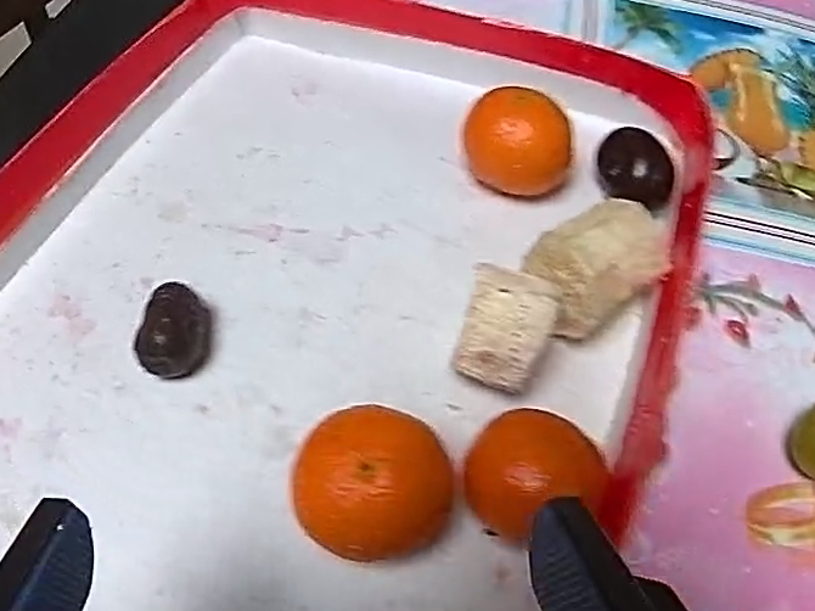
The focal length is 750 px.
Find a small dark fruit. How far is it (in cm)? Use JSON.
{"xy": [174, 334], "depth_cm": 20.1}
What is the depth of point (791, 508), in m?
0.17
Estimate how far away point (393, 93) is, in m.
0.28
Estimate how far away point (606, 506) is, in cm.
15.9
